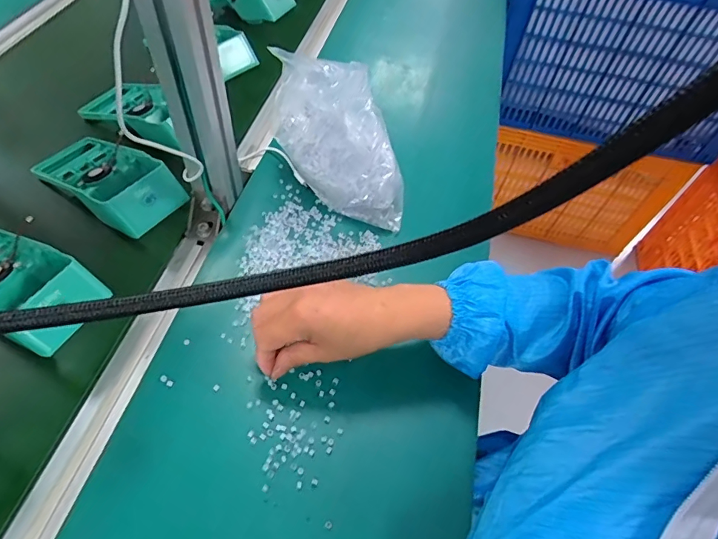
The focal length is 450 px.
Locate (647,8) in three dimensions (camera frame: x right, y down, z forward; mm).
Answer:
(585, -530, 905)

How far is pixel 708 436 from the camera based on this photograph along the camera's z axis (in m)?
0.197

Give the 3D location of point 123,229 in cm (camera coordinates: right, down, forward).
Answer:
(-24.7, -4.2, 46.8)

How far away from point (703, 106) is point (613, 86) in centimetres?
23.3

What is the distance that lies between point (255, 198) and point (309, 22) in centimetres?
54.9

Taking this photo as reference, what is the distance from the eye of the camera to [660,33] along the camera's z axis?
0.938 meters

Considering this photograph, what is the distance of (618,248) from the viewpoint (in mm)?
1473

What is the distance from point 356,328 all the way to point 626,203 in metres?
1.282

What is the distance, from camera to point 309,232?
1.664ft

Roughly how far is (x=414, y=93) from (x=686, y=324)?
0.685 metres

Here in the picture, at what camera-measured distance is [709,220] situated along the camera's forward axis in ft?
4.209

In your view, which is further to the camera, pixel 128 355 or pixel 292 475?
pixel 128 355

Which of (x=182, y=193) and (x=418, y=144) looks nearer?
(x=182, y=193)

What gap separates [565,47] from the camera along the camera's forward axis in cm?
103.5

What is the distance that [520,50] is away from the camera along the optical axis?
1059mm

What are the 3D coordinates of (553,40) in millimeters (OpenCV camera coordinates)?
(448, -526, 1026)

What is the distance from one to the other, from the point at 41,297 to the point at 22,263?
0.245 ft

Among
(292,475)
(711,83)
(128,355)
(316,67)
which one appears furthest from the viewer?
(711,83)

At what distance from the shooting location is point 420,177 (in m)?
0.907

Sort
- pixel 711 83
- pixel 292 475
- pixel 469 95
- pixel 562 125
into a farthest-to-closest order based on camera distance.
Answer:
pixel 562 125
pixel 711 83
pixel 469 95
pixel 292 475

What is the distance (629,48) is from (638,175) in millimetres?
390

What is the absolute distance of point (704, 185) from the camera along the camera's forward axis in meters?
1.211

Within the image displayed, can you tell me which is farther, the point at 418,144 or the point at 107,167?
the point at 418,144
